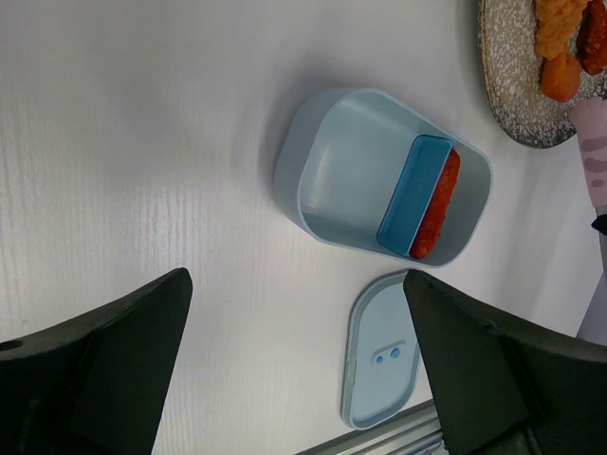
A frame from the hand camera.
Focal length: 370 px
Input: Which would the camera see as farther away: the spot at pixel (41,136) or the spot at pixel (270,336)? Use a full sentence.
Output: Looking at the spot at pixel (41,136) and the spot at pixel (270,336), the one further back is the spot at pixel (270,336).
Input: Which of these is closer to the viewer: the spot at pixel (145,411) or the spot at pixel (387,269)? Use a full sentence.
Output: Out of the spot at pixel (145,411) and the spot at pixel (387,269), closest to the camera is the spot at pixel (145,411).
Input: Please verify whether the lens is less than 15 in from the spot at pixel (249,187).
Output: yes
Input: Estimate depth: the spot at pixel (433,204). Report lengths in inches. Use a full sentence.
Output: The z-distance from the camera to the spot at pixel (433,204) is 11.9 in.
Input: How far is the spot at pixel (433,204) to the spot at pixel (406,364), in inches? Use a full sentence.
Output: A string stretched from the spot at pixel (433,204) to the spot at pixel (406,364) would measure 7.9 in.
